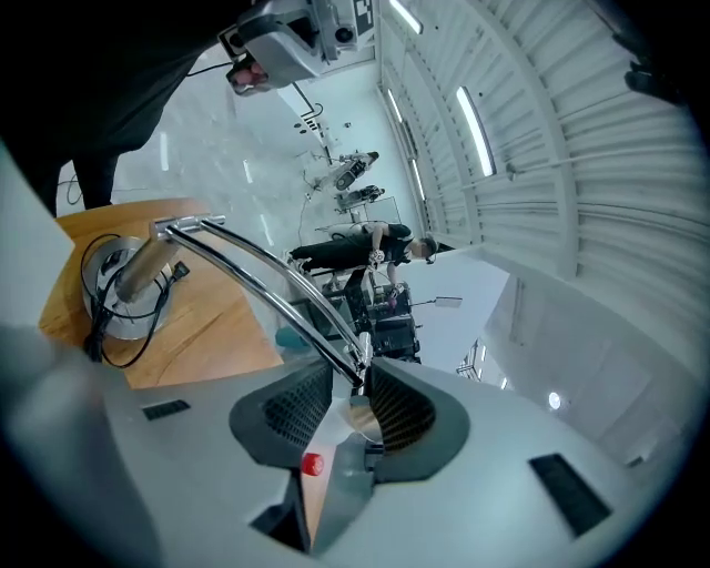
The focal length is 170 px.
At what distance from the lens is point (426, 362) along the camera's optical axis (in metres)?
3.750

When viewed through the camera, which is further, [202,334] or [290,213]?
[290,213]

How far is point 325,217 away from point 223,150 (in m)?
2.245

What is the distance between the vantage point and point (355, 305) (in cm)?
135.4

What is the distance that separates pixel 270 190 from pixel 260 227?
0.600 metres

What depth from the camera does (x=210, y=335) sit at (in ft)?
0.894

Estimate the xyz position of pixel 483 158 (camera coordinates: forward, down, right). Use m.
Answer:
(1.336, -1.355, 1.435)

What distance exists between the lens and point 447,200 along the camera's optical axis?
3186 mm

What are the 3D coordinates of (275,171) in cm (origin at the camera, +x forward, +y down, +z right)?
(189.6, -145.3, -104.9)

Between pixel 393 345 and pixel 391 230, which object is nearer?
pixel 391 230

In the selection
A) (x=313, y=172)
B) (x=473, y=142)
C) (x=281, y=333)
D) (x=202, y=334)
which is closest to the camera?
(x=202, y=334)

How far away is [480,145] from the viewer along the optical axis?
4.187ft

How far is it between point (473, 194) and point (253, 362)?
10.524ft

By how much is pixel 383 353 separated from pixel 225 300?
139.92 inches

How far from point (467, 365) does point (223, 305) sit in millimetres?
6918

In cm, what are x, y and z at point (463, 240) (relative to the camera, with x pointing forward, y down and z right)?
(286.8, -76.8, 211.4)

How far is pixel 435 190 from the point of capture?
3449mm

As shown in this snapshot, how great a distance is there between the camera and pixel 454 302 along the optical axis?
2.283 meters

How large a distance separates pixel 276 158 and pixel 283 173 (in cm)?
25.2

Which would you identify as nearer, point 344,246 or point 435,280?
point 344,246

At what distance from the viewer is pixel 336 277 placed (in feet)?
7.540

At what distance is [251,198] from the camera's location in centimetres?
145.1

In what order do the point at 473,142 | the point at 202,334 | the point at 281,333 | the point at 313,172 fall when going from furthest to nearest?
the point at 313,172 > the point at 473,142 > the point at 281,333 > the point at 202,334
